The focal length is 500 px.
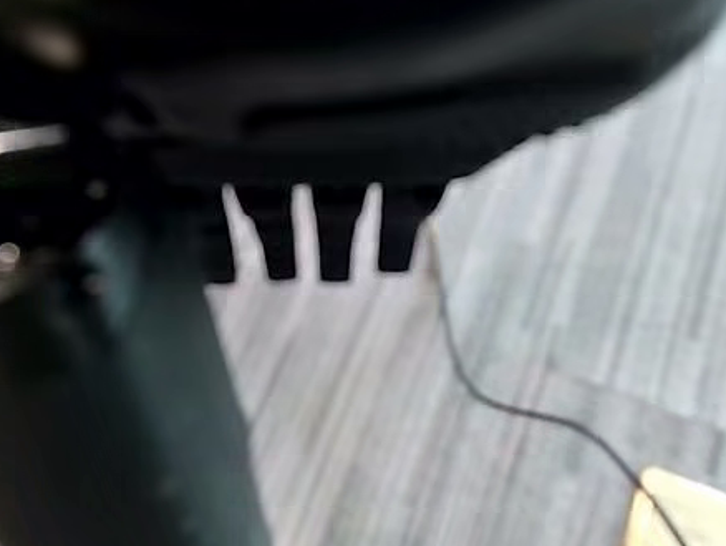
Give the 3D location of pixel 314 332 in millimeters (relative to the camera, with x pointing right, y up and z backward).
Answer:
(-65, -79, -652)

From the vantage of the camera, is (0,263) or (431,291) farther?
(431,291)

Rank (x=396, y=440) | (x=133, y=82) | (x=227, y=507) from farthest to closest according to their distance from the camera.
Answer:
(x=396, y=440) > (x=227, y=507) > (x=133, y=82)

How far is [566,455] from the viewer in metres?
0.57

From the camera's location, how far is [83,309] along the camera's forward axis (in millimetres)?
62

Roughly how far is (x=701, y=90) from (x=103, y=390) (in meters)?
0.87

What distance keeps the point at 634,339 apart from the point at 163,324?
0.65 metres

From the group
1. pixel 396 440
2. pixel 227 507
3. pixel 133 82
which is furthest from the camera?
pixel 396 440

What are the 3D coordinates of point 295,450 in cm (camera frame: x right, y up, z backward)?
(-8.3, -21.8, -60.2)

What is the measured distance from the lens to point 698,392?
584 millimetres

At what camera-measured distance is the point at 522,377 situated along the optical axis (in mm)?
606

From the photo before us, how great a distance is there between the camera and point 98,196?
64mm

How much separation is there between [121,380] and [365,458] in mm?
562

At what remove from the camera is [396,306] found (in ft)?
2.14

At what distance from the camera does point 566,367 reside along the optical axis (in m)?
0.61

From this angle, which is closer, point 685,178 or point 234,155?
point 234,155

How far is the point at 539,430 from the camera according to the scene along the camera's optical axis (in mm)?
582

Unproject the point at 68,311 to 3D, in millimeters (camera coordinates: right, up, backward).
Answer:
(-37, -5, -61)

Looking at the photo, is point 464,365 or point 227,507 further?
point 464,365

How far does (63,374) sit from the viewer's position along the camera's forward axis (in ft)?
0.21

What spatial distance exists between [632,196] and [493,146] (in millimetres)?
700

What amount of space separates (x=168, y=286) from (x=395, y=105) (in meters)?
0.04
